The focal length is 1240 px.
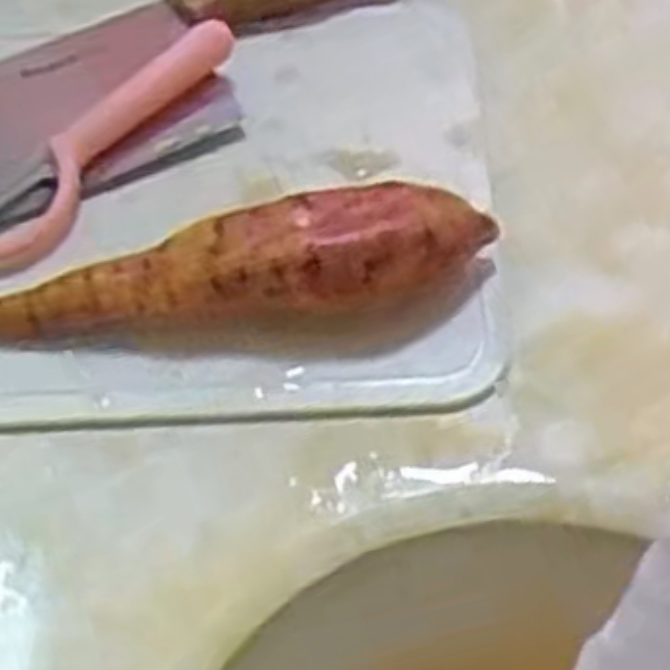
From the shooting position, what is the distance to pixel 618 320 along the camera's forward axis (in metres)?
0.474

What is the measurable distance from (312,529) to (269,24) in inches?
9.74

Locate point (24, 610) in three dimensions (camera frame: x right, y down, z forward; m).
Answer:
(-0.105, 0.093, 0.419)

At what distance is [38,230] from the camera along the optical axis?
1.648 ft

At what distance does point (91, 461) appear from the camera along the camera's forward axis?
0.447 meters

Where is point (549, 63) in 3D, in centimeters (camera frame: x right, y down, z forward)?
(9.7, -12.2, 56.6)

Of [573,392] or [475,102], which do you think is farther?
[475,102]

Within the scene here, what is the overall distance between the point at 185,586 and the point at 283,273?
11.5 centimetres

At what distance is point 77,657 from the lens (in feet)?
1.339

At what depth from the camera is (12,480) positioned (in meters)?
0.447

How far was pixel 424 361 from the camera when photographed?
0.464m

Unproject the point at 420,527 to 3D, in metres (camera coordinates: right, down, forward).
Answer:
(0.030, 0.068, 0.432)

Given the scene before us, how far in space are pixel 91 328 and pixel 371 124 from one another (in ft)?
0.510

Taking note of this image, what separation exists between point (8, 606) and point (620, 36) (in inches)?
14.49

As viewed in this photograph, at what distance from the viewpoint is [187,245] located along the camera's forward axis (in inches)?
17.89

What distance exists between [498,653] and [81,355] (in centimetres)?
19.2

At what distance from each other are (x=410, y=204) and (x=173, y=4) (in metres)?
0.174

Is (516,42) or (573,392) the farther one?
(516,42)

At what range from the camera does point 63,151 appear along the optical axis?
509 mm

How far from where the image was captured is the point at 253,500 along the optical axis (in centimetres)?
43.7

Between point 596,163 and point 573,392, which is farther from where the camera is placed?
point 596,163
